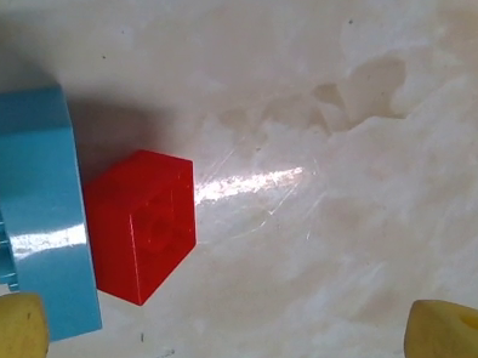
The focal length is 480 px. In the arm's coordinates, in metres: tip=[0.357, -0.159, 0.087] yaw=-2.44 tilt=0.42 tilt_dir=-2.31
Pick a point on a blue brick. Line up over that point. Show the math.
Blue brick: at (20, 147)
Going straight down, the gripper lands at: (162, 211)
Offset right in the image ≈ -0.033 m
Offset up in the image ≈ 0.026 m
Image right, in the arm's axes = (cos(yaw), sin(yaw)) = (cos(-2.44), sin(-2.44)) = (-0.764, -0.645)
Image up, in the arm's axes = (-sin(yaw), cos(yaw)) = (0.645, -0.764)
Move = offset right × image right + offset up × image up = -0.033 × (-0.764, -0.645) + 0.026 × (0.645, -0.764) = (0.042, 0.001) m
New position = tip + move = (0.357, -0.159) + (0.042, 0.001) = (0.399, -0.158) m
Length of the move = √(0.042² + 0.001²) = 0.042 m
Lined up before moving (within 0.02 m)? 0.042 ≥ 0.02, so no
